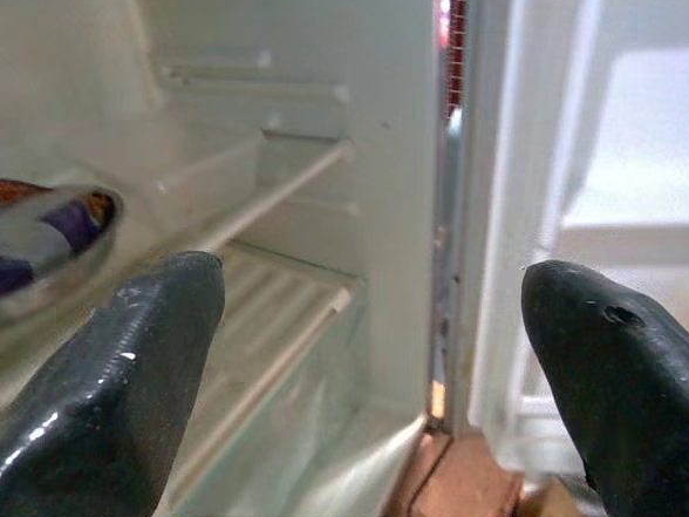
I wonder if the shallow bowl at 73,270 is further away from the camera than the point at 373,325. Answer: no
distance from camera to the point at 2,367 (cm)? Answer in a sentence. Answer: Measured from the camera, the point at 2,367 is 24.5 cm away.
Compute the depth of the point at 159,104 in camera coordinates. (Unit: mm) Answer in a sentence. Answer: The point at 159,104 appears at a camera distance of 560 mm.
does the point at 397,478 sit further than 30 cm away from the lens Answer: yes
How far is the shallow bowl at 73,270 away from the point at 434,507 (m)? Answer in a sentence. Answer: The distance separating the shallow bowl at 73,270 and the point at 434,507 is roughly 0.548 m.
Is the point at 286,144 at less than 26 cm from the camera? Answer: no
